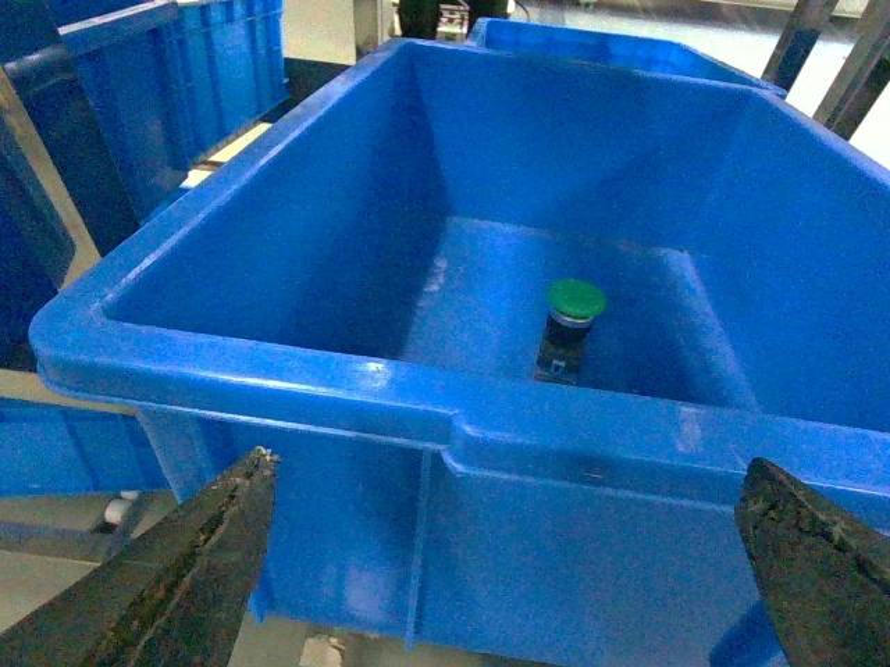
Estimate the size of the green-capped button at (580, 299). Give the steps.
Physical size ≈ 3.8 cm
Opposite edges: (548, 299), (605, 299)
Apparent size = 605 − 548 = 57 px
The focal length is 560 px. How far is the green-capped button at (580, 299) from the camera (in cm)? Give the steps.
Depth = focal length × physical size / apparent size = 560 × 3.8 / 57 = 37.3 cm
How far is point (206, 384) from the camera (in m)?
0.14
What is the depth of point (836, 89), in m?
0.85
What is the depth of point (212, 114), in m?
0.70
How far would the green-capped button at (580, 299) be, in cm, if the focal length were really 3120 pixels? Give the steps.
Depth = focal length × physical size / apparent size = 3120 × 3.8 / 57 = 208.0 cm
